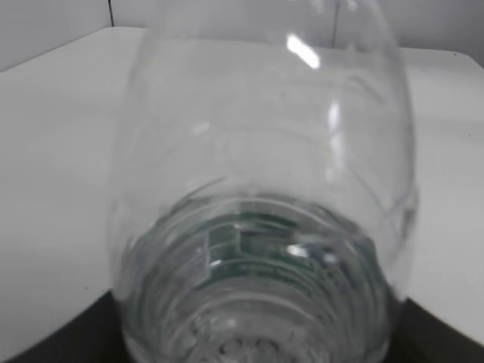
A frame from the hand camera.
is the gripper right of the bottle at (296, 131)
No

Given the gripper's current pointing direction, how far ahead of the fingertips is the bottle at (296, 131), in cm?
20.1 cm

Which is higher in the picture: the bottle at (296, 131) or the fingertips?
The bottle at (296, 131)

